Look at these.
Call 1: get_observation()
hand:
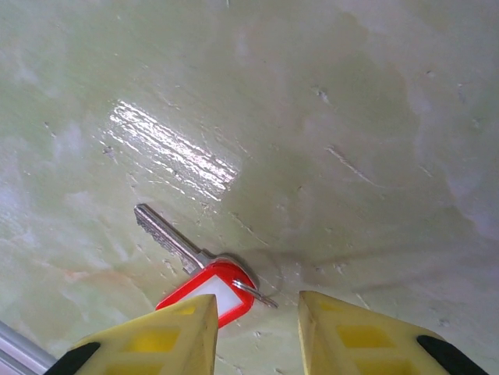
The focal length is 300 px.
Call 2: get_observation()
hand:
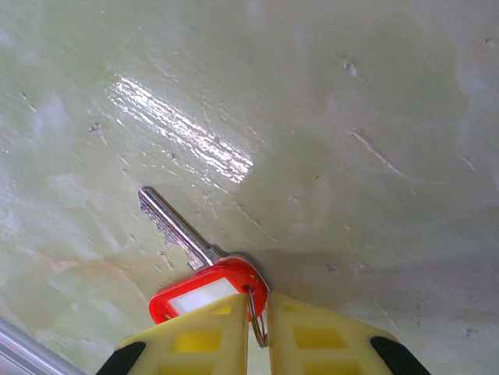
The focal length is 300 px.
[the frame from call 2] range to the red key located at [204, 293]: 0.103 meters
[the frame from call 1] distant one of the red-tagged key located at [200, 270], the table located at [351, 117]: the red-tagged key
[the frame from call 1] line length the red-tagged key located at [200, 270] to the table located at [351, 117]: 0.073 meters
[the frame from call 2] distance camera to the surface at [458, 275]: 0.081 meters
